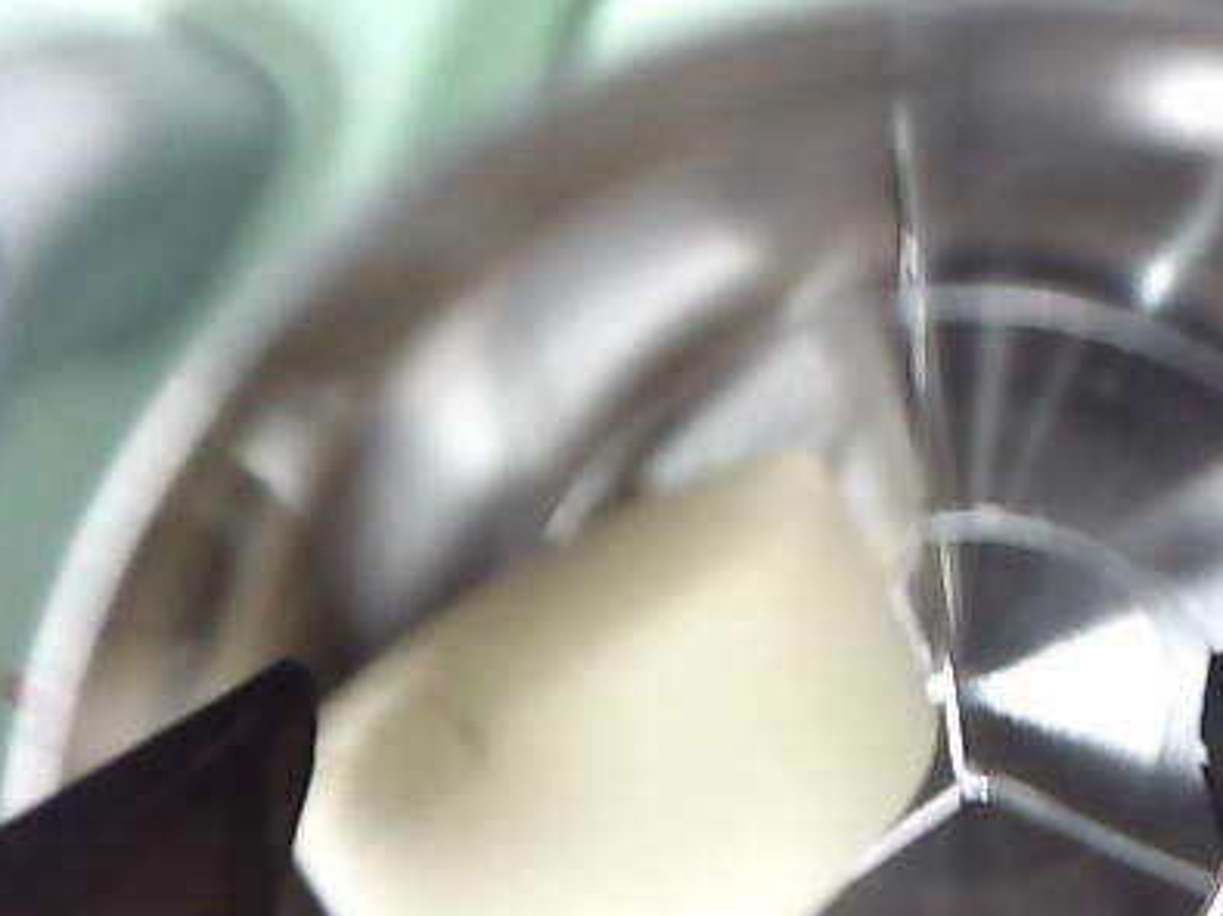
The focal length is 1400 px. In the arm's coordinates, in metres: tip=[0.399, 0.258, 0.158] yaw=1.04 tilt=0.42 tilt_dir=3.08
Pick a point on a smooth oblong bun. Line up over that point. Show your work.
Smooth oblong bun: at (622, 765)
Where the gripper would land: (768, 704)
Error right in the picture ≈ -0.011 m
Error up in the picture ≈ -0.004 m
Picture right, in the arm's axes = (cos(yaw), sin(yaw)) = (cos(1.04), sin(1.04)) = (0.506, 0.862)
Picture up, in the arm's axes = (-sin(yaw), cos(yaw)) = (-0.862, 0.506)
Move = error right × picture right + error up × picture up = -0.011 × (0.506, 0.862) + (-0.004) × (-0.862, 0.506) = (-0.002, -0.012) m
New position = tip + move = (0.399, 0.258) + (-0.002, -0.012) = (0.397, 0.246) m
Length of the move = √((-0.002)² + (-0.012)²) = 0.012 m
Lined up already (within 0.02 m)? 0.012 < 0.02, so yes
